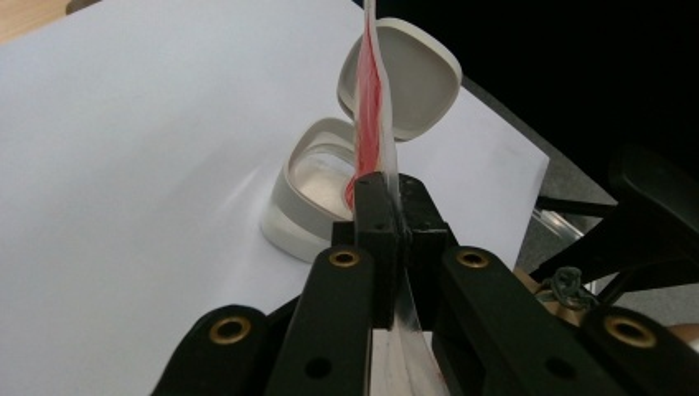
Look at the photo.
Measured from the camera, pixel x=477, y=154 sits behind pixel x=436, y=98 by 21.4 centimeters.
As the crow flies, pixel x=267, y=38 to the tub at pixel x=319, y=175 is 20.7 centimeters.
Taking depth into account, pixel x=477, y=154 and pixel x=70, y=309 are 42.2 centimeters apart.
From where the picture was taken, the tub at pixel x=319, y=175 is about 29.2 centimeters away.
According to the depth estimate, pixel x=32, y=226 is 25.2 centimeters from the camera.
